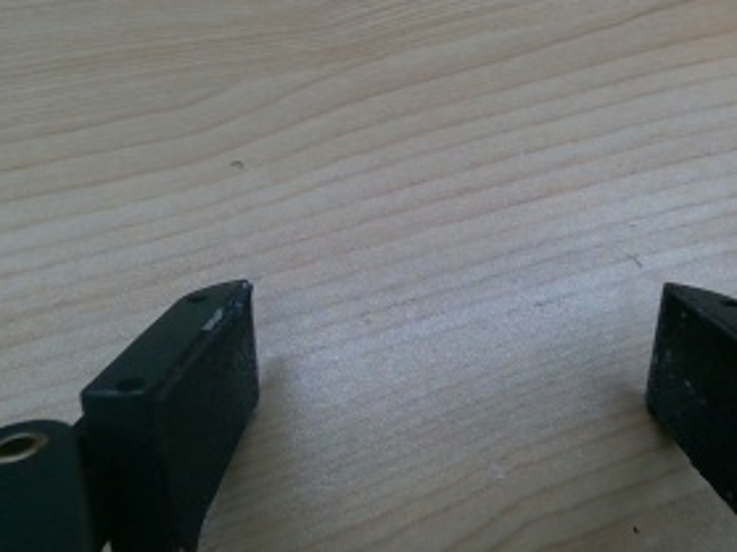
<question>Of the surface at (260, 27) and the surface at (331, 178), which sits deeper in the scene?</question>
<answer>surface at (260, 27)</answer>
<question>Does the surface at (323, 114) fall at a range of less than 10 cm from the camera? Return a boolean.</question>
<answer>False</answer>
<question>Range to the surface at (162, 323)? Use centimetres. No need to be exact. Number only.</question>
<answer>8</answer>
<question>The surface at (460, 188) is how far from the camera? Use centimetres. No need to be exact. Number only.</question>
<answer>13</answer>
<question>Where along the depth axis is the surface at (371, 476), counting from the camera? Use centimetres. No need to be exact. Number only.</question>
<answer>10</answer>
